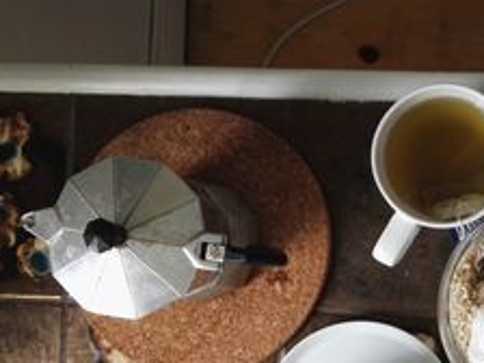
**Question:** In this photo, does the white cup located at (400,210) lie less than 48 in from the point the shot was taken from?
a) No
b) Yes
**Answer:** b) Yes

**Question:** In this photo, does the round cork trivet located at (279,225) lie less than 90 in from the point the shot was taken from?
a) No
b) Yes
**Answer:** b) Yes

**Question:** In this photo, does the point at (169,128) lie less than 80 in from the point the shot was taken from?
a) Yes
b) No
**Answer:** a) Yes

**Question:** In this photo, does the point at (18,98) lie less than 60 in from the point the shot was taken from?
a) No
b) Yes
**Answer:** b) Yes

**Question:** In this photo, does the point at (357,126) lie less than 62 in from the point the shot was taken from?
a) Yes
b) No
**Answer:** a) Yes

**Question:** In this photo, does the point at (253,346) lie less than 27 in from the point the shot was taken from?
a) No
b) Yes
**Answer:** a) No

